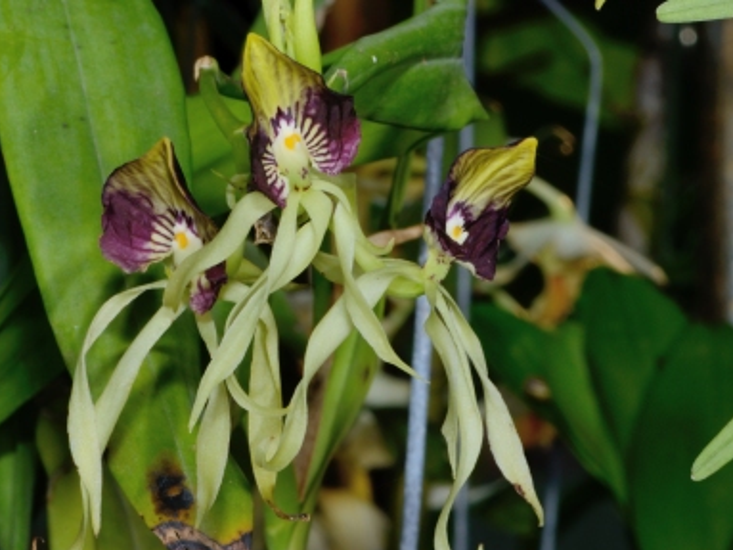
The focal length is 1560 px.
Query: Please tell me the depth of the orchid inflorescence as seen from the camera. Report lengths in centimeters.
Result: 33.7
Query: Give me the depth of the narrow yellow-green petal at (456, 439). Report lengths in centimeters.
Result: 34.0
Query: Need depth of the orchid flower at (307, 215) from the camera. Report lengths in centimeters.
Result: 32.8
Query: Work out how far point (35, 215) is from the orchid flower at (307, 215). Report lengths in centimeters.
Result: 7.2
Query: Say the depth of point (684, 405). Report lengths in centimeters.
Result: 49.8
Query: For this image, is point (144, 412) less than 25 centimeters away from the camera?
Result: no
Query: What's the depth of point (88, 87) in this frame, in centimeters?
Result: 37.7
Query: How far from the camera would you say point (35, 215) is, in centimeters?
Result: 36.3
